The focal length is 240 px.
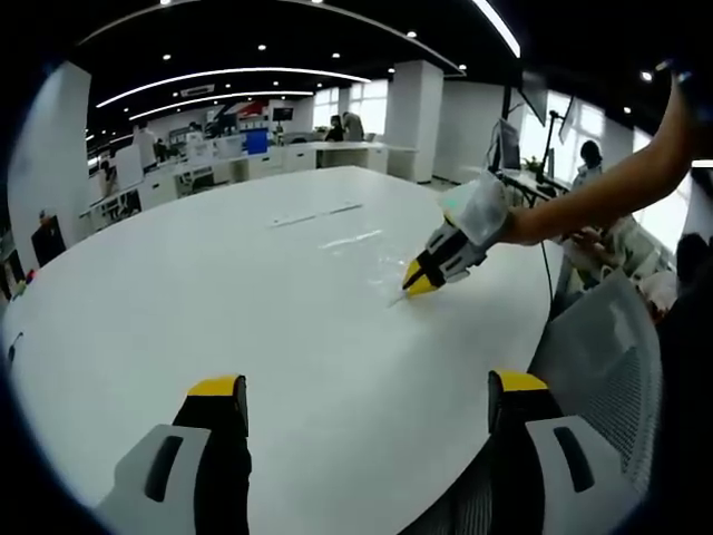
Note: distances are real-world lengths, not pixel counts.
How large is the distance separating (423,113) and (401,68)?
3.762ft

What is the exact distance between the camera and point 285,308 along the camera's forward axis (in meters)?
0.33

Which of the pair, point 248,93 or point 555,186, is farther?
point 248,93

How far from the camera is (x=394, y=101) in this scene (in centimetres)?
391.2

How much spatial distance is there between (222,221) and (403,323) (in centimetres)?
57.2

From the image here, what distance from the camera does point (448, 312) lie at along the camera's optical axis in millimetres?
339

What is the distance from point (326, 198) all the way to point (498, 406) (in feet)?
2.50

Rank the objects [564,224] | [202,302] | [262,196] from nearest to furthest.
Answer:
[564,224]
[202,302]
[262,196]

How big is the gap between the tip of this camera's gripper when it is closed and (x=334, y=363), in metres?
0.15

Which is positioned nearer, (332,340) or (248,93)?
(332,340)

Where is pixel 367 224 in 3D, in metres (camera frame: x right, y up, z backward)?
(0.010, 0.110, -0.588)

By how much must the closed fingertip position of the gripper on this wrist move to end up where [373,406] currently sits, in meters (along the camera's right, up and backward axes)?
(0.013, -0.091, -0.089)

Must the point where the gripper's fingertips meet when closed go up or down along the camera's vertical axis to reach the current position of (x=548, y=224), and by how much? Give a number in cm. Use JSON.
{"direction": "up", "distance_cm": 10.6}

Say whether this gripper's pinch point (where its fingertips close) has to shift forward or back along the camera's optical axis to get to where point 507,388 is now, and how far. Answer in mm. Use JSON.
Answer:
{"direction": "back", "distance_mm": 46}

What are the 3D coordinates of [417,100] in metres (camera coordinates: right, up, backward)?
(1.015, 3.139, -3.540)

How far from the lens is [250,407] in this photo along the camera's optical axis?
194 millimetres

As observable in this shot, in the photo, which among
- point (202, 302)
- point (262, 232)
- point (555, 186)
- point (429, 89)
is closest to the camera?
point (202, 302)

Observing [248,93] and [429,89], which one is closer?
[429,89]

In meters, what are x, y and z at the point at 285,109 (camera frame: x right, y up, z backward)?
(-1.714, 3.506, -4.170)

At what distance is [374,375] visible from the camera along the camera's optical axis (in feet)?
0.81

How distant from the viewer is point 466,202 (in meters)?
0.23

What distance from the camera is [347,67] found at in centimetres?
415.8

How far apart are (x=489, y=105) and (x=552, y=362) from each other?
502.9cm

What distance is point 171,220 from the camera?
0.60m

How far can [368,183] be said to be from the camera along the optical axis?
982 mm

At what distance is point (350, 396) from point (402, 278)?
23.4 cm

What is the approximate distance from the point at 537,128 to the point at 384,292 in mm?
4546
